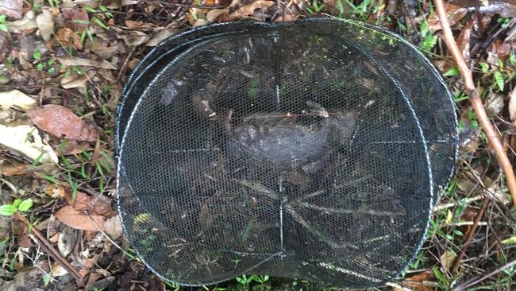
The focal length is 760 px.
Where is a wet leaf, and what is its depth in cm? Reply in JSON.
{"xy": [63, 122], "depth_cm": 133.2}
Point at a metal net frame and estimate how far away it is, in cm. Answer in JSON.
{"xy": [282, 152], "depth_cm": 120.6}
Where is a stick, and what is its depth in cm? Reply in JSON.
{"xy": [470, 236], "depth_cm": 137.3}
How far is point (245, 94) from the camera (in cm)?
121.4
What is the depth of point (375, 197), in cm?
122.2
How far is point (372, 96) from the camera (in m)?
1.21
